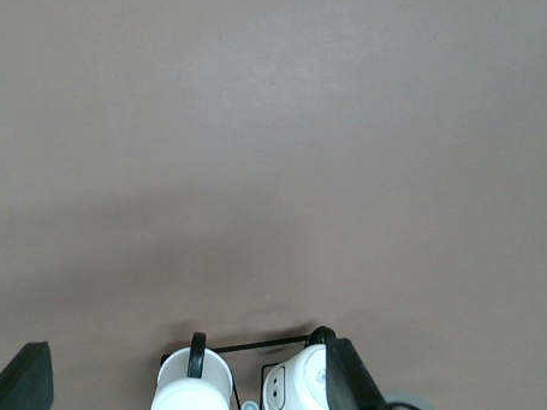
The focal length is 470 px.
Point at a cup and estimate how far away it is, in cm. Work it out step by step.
Location: (191, 399)
Endpoints: (157, 391), (229, 398)
Size in the image = √((229 − 157)² + (398 − 391)²) = 72 px
True size ≈ 7.8 cm
Distance from the camera = focal length × true size / size in the image = 470 × 7.8 / 72 = 50.9 cm
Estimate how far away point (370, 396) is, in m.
0.115
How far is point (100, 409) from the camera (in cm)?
65.7
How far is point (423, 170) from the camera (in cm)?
61.6
